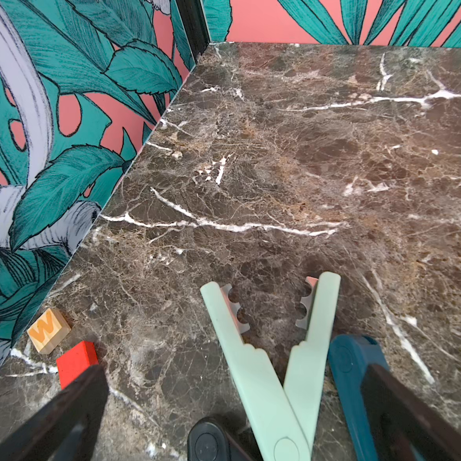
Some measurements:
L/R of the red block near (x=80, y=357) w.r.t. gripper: Left
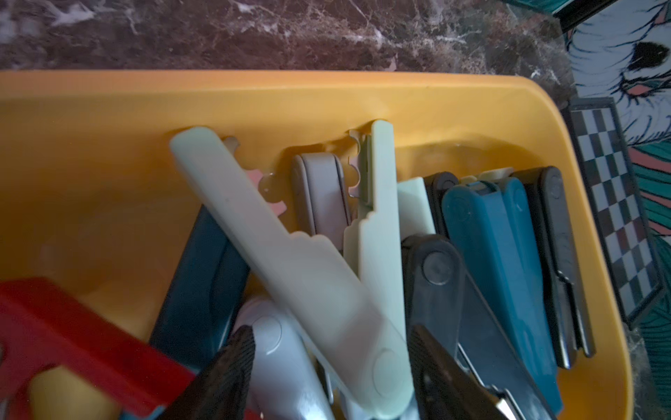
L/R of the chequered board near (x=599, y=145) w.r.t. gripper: Right
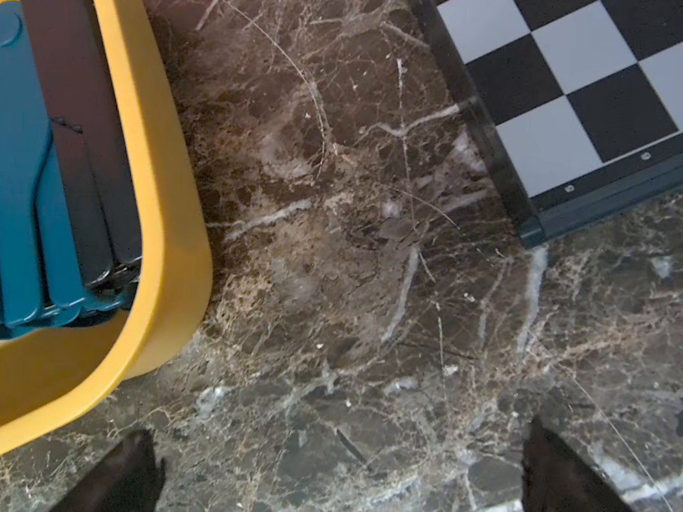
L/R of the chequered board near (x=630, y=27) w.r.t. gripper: Right
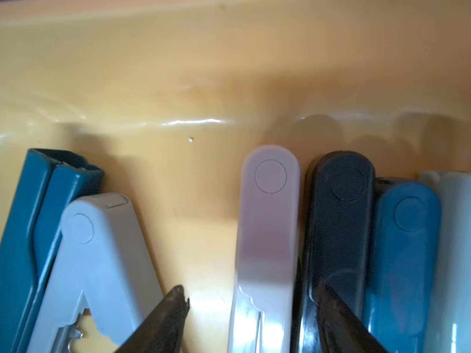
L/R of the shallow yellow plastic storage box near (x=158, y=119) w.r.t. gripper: Left
